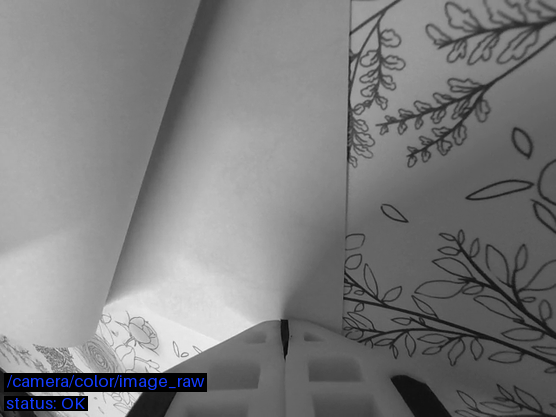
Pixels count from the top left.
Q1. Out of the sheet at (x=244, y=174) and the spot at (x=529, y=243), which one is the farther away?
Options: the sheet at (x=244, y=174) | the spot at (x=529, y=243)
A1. the sheet at (x=244, y=174)

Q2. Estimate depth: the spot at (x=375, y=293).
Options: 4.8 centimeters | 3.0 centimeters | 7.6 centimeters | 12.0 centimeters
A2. 7.6 centimeters

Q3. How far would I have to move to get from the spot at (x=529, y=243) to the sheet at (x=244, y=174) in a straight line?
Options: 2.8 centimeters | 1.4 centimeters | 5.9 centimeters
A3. 5.9 centimeters

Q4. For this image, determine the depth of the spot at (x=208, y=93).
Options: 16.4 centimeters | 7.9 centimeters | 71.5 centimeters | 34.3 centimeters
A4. 7.9 centimeters

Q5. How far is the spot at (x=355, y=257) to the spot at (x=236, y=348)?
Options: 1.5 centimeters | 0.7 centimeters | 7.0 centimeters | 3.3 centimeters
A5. 3.3 centimeters

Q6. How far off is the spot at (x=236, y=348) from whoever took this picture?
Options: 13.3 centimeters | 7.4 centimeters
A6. 7.4 centimeters

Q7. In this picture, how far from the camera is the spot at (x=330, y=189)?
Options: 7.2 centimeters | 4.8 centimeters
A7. 7.2 centimeters

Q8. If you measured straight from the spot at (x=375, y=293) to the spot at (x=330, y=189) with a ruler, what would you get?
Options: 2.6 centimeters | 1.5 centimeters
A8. 2.6 centimeters

